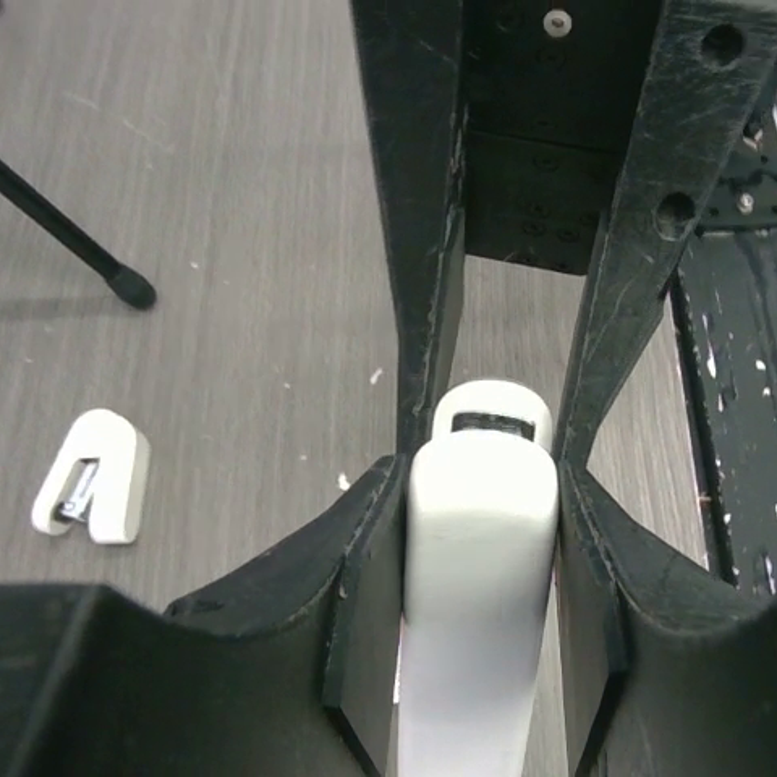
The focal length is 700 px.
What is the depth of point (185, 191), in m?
0.450
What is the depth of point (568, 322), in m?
0.417
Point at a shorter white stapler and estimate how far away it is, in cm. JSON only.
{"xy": [91, 492], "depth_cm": 35.2}
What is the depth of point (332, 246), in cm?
43.6
